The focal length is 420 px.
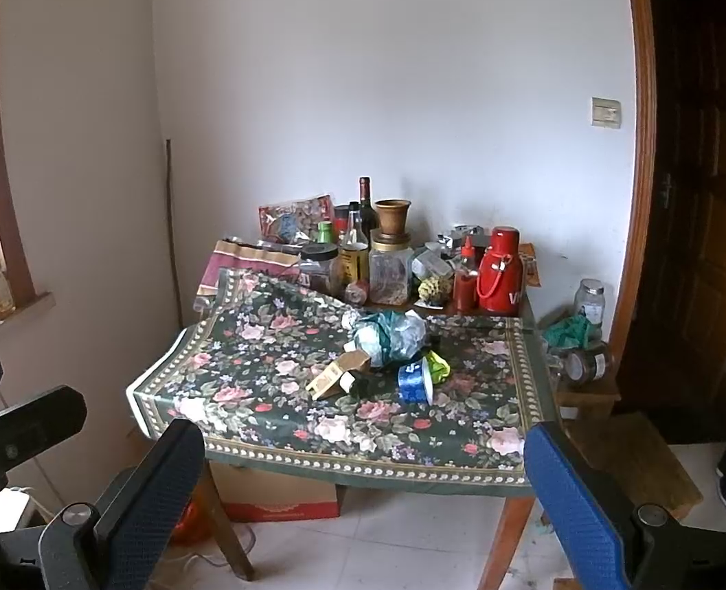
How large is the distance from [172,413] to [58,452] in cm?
58.2

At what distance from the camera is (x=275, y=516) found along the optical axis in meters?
1.207

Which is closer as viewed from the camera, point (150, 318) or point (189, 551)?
point (189, 551)

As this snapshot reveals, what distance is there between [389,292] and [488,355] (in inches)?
12.70

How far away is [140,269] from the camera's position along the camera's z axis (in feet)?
4.174

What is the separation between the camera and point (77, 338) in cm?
100.5

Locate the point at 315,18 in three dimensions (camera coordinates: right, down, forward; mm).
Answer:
(-138, -821, 1056)

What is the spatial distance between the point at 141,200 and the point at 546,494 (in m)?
1.442

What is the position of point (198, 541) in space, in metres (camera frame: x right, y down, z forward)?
(-0.517, 0.768, 1.094)

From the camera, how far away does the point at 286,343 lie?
33.94 inches

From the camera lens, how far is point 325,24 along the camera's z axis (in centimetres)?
106.0

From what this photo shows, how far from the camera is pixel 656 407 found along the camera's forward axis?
1.670m

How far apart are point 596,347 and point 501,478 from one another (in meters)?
0.694

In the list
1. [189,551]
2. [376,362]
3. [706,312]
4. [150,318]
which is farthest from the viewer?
[706,312]

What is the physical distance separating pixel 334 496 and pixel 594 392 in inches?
32.55

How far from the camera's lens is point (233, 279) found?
3.288 ft

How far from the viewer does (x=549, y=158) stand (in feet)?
3.520

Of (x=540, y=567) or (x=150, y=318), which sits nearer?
(x=540, y=567)

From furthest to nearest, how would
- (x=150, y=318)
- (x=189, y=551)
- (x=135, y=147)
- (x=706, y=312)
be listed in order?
(x=706, y=312)
(x=150, y=318)
(x=135, y=147)
(x=189, y=551)

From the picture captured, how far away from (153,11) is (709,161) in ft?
7.769

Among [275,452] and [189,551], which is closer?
[275,452]

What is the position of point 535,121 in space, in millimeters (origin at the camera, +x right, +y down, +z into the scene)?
(478, -488, 1042)

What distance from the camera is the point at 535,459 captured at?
0.343ft
